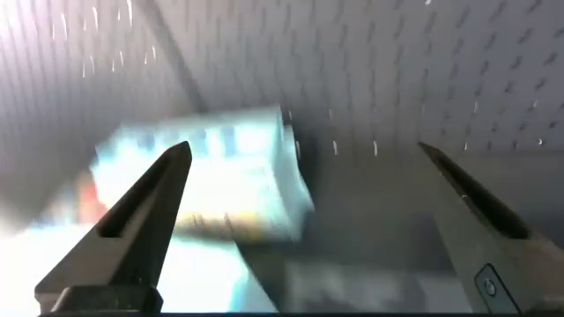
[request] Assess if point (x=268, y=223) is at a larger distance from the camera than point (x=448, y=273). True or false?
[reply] True
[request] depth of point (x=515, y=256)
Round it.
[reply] 3 inches
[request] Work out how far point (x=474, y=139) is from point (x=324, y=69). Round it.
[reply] 8 inches
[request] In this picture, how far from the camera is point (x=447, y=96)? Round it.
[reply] 13 inches
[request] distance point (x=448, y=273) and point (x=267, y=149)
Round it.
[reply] 8 inches
